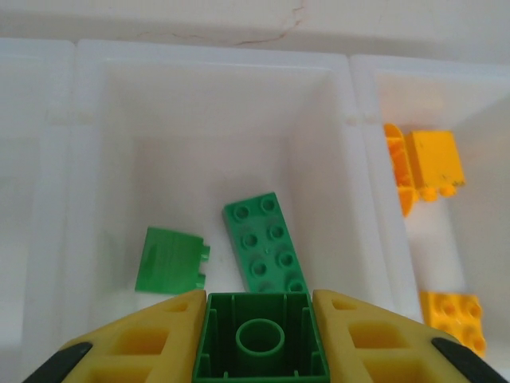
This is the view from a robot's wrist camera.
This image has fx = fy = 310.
**Question:** If the green lego located at [172, 255] were nudged slightly to the right from the camera's view, would the green lego located at [172, 255] and the yellow-orange eight-stud brick located at [454, 314] end up closer together or further apart?
**Answer:** closer together

**Question:** If you pan a magnifier upward starting at the photo's bottom edge, which of the yellow-orange eight-stud brick located at [454, 314] or the green lego located at [172, 255] does it pass over first?
**Answer:** the yellow-orange eight-stud brick

**Question:** Suppose the frame gets spun around a half turn. Would the green lego located at [172, 255] then be to the left or right of the yellow-orange eight-stud brick located at [454, 314]?
**Answer:** right

**Question:** With pixel rows counted downward from the top edge, which has the larger row number, the yellow-orange eight-stud brick located at [454, 314] or the green lego located at [172, 255]?
**Answer:** the yellow-orange eight-stud brick

